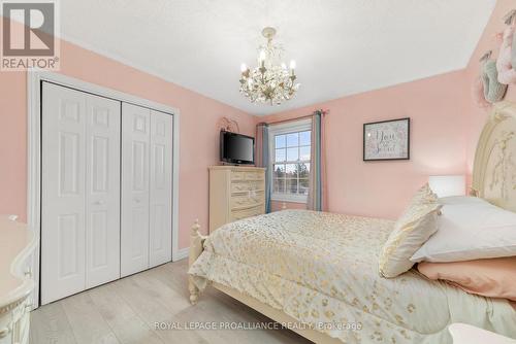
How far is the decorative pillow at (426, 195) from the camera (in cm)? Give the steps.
Edge pixels: (411, 198), (437, 197)
Real span ≈ 18.8 cm
Span in pixels = √((437 − 411)² + (198 − 197)²) = 26 px
Focal length ≈ 210 px
Distance from the camera = focal length × real span / span in pixels = 210 × 18.8 / 26 = 151.8 cm
